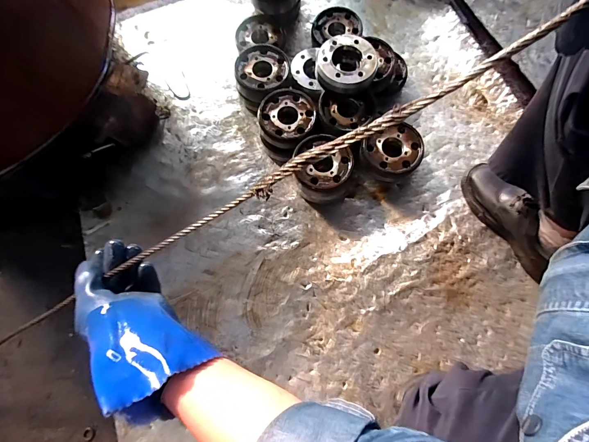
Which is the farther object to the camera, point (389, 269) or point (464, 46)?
point (464, 46)

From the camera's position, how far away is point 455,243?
0.620 m

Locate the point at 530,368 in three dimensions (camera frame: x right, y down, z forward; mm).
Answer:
(195, 122, 254)

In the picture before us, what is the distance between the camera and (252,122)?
715 millimetres

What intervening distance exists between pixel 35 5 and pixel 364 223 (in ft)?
2.088

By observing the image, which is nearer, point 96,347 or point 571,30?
point 571,30

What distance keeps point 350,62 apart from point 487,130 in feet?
1.083

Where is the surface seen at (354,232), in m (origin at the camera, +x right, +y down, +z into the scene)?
(0.126, 0.024, 0.653)

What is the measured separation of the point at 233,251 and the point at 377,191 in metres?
0.339

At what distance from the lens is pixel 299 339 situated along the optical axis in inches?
22.82

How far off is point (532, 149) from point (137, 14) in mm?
905

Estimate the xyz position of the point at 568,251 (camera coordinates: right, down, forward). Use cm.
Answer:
(22.7, 2.5, 25.5)

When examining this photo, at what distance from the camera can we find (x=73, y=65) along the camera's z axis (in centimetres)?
50.7

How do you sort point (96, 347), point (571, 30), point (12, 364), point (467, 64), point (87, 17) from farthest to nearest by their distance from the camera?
point (467, 64), point (12, 364), point (87, 17), point (96, 347), point (571, 30)

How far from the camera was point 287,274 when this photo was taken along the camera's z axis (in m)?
0.610

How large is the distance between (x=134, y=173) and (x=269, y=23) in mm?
466

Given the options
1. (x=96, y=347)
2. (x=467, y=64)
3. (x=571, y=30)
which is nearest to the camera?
(x=571, y=30)

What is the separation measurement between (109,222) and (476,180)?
748 millimetres

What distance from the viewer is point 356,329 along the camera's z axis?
0.590 m

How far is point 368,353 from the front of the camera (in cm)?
58.0

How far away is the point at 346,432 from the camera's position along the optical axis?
9.38 inches

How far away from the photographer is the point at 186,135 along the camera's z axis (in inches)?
27.08
